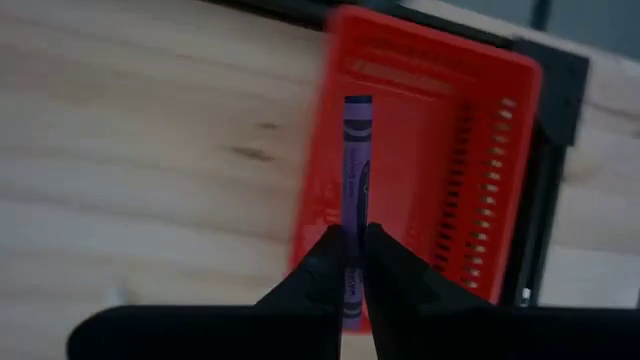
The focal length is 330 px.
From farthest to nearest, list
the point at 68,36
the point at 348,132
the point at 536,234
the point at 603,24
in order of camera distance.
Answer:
the point at 603,24, the point at 536,234, the point at 68,36, the point at 348,132

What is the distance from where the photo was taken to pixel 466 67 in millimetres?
185

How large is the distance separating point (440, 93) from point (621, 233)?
0.624 ft

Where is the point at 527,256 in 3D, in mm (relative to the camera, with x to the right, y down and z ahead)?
(135, 49, 213)

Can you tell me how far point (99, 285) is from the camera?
0.189m

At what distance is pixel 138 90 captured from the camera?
7.37 inches

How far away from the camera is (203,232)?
19.8 centimetres

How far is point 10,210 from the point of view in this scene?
0.585ft

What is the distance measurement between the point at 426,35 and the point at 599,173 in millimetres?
195

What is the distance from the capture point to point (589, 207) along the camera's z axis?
0.247m

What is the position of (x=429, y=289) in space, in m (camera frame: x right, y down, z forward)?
(0.021, 0.021, 0.063)

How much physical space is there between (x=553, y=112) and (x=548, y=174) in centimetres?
4.0

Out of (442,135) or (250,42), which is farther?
(442,135)

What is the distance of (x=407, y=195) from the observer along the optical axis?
217 mm

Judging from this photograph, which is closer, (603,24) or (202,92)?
(202,92)

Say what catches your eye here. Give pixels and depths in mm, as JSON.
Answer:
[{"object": "red slotted plastic tray", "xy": [430, 170], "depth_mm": 219}]

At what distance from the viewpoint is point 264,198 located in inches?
8.02
